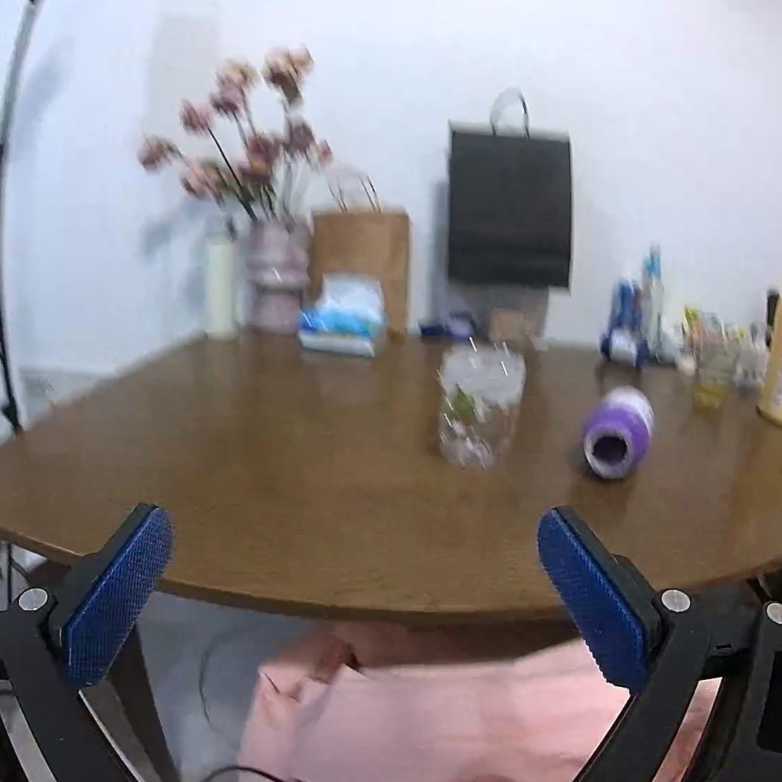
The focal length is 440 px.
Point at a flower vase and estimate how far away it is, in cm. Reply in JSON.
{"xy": [280, 258], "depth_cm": 83.1}
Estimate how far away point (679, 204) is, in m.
0.80
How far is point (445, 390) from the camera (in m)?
0.34
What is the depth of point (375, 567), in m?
0.23
